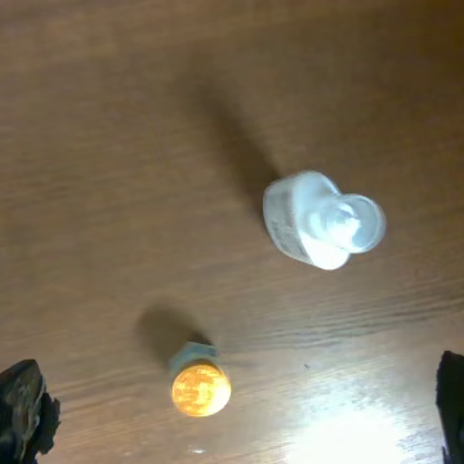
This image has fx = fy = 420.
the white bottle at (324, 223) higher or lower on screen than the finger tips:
higher
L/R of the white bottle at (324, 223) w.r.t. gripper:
right
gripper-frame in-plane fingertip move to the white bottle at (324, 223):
right: 55 mm, down: 23 mm
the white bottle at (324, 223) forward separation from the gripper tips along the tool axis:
145 mm
